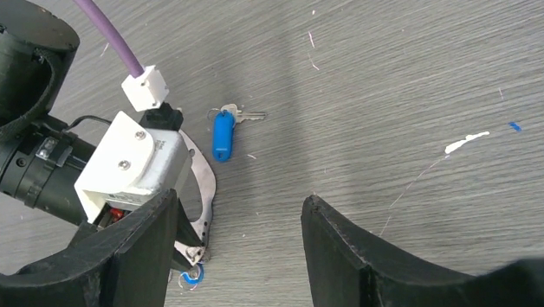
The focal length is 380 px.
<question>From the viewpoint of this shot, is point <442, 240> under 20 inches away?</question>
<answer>yes</answer>
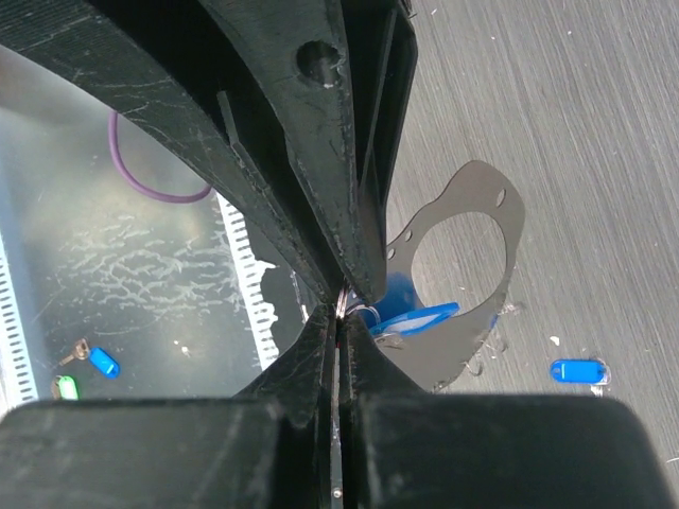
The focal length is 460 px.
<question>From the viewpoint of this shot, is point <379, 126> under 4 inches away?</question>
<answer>no</answer>
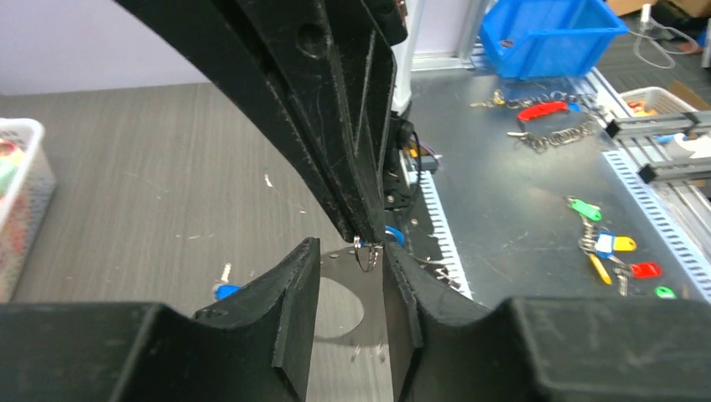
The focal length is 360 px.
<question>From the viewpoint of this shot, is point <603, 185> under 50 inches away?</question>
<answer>yes</answer>
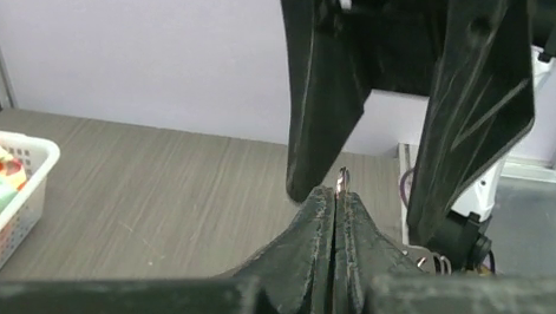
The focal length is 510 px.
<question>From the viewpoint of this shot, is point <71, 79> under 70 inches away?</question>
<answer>yes</answer>
